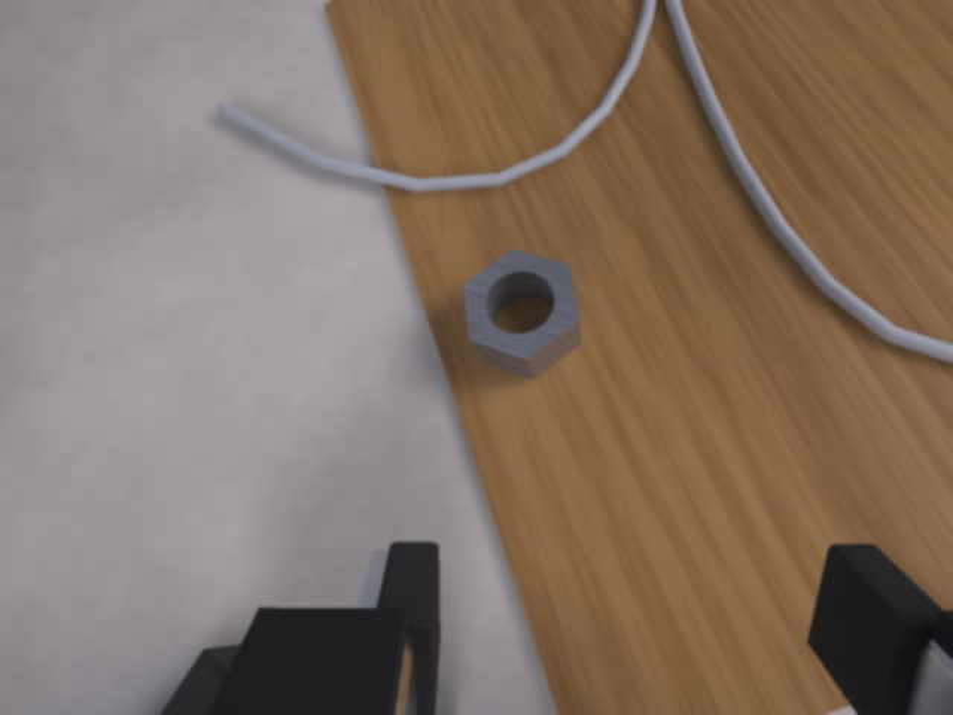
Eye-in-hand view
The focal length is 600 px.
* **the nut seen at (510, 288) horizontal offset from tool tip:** 1.5 cm left
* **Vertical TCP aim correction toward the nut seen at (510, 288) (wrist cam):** up
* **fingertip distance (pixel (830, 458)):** 8.8 cm
